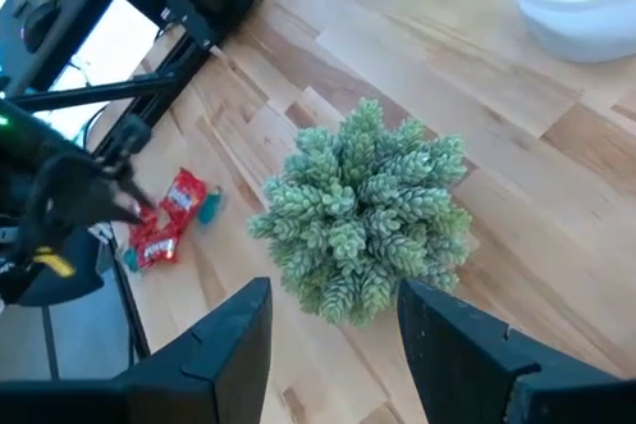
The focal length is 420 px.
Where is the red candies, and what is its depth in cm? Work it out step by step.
Position in the image: (169, 217)
Edges: (142, 267), (190, 171)
Size in the image = sqrt((190 - 142)^2 + (267 - 171)^2) = 107 px
Actual size ≈ 14.5 cm
Distance = focal length * actual size / size in the image = 420 * 14.5 / 107 = 56.9 cm
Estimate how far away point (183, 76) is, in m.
0.642
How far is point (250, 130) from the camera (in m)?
0.529
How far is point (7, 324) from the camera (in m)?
2.755
